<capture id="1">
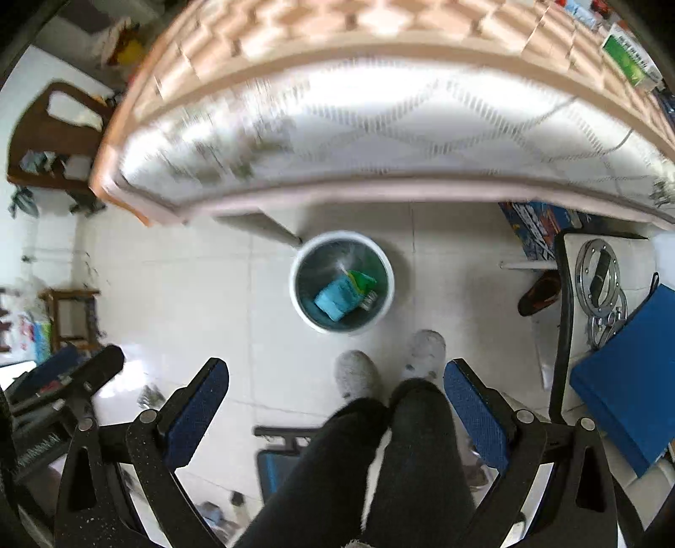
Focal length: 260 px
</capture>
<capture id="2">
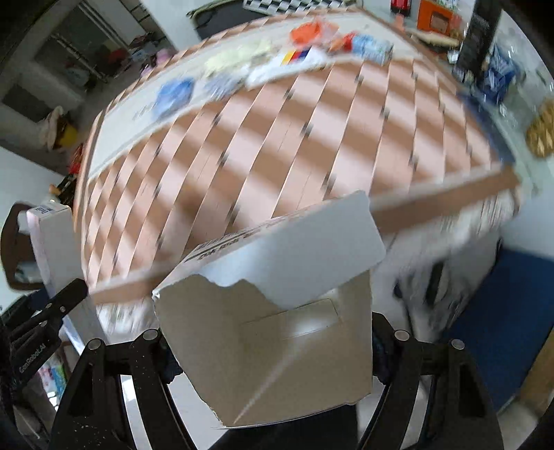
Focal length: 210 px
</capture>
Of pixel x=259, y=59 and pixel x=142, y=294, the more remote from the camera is pixel x=259, y=59.
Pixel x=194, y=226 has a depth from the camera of 10.7 in.
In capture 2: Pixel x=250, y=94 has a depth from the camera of 11.9 in.
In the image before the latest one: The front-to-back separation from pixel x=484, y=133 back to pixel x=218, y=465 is 33.8 in.
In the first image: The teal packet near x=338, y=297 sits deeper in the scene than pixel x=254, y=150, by 20.8 in.
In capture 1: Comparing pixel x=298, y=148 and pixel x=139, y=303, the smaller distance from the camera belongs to pixel x=298, y=148.
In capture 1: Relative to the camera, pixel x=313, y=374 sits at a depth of 36.0 in.
